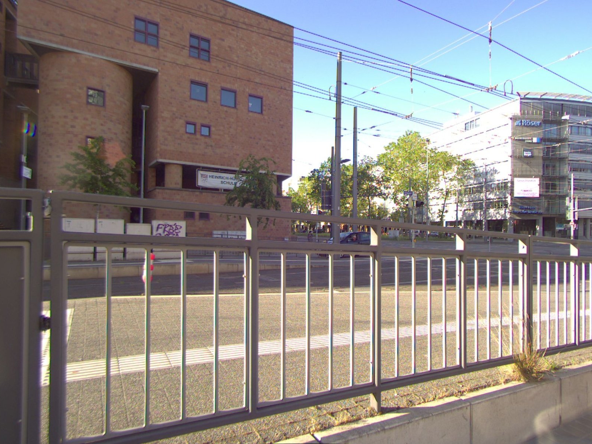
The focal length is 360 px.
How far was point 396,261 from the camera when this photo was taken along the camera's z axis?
51.1 feet

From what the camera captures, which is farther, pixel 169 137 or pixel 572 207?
pixel 572 207

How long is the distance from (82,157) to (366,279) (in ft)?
60.9

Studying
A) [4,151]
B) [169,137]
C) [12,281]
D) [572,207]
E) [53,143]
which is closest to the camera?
[12,281]

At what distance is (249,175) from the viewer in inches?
1035

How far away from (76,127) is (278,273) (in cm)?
2194

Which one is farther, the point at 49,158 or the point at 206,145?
the point at 206,145

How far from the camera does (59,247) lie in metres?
11.8

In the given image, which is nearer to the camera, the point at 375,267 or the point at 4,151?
the point at 375,267

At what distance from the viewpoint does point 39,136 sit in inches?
1016

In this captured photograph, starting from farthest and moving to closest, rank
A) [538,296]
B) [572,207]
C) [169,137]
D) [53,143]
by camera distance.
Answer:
[572,207] > [169,137] > [53,143] > [538,296]

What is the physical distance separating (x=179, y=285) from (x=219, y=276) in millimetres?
1718

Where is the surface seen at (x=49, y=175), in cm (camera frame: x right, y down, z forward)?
(-1682, -307, 2532)

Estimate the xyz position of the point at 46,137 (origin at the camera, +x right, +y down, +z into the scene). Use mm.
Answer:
(-17125, -5560, 25510)

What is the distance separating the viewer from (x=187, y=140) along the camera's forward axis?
1163 inches

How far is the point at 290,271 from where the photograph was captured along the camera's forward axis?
38.1ft

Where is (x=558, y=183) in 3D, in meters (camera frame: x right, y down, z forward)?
(48.24, -6.76, 65.70)

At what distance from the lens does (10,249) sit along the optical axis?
1149 cm

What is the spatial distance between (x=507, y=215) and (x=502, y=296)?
68.9m

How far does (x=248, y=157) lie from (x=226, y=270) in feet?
72.5

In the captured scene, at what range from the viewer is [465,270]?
40.1 feet

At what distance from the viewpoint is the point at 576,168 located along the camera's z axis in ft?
214

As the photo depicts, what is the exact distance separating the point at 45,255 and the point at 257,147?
22.7 m
